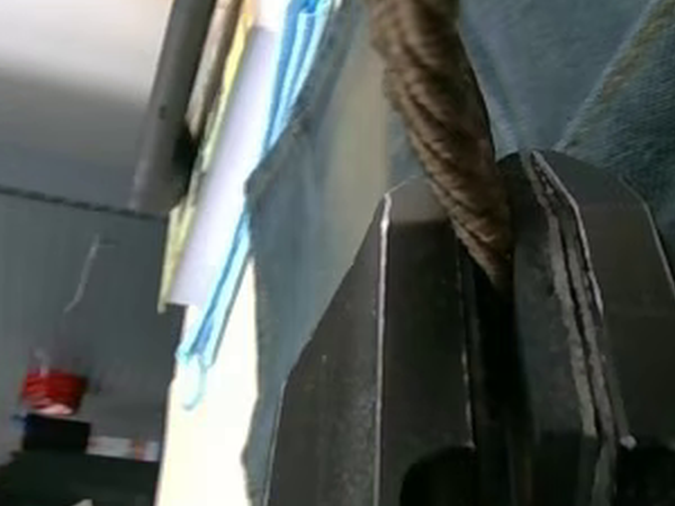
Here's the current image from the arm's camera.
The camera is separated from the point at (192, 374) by 71.4 cm.
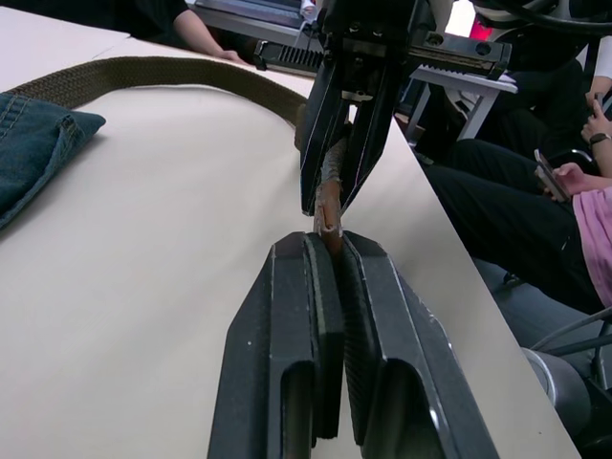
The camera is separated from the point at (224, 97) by 42.9 cm.
